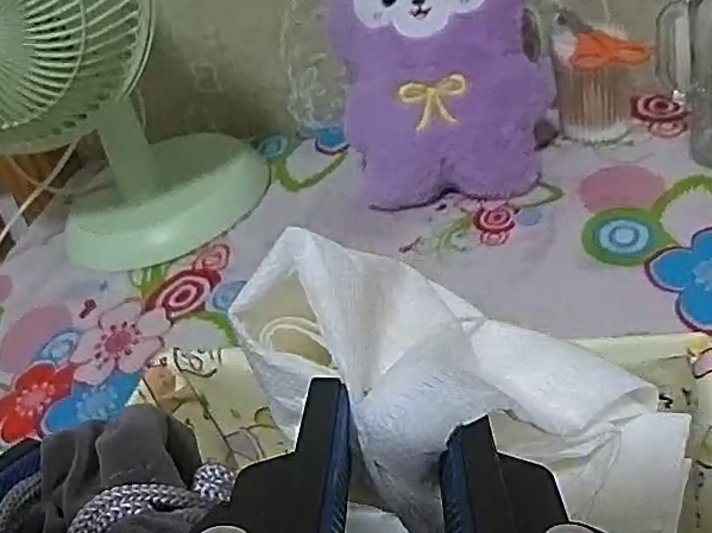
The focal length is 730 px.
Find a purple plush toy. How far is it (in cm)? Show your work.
Pixel: (446, 105)
Endpoints: (342, 61), (522, 34)
Span in the image = √((522 - 342)² + (61 - 34)²) = 182 px
Physical span ≈ 12.1 cm
Distance from the camera = focal length · physical span / span in the image = 730 · 12.1 / 182 = 48.5 cm
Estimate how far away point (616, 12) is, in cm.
53.4
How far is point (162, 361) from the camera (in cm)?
25.1
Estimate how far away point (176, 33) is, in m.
0.593
